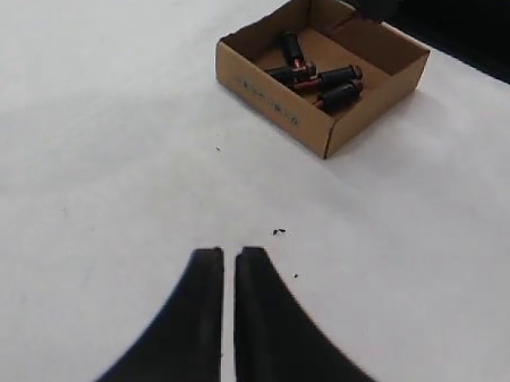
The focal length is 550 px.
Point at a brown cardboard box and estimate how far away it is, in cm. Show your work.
Pixel: (336, 40)
Edges: (259, 20), (385, 111)
Span in pixels = sqrt((385 - 259)**2 + (111 - 20)**2) = 155 px
Real span ~ 16.0 cm
Depth = focal length * real span / span in pixels = 550 * 16.0 / 155 = 56.8 cm
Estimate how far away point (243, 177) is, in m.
0.496
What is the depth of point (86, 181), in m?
0.490
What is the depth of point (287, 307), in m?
0.092
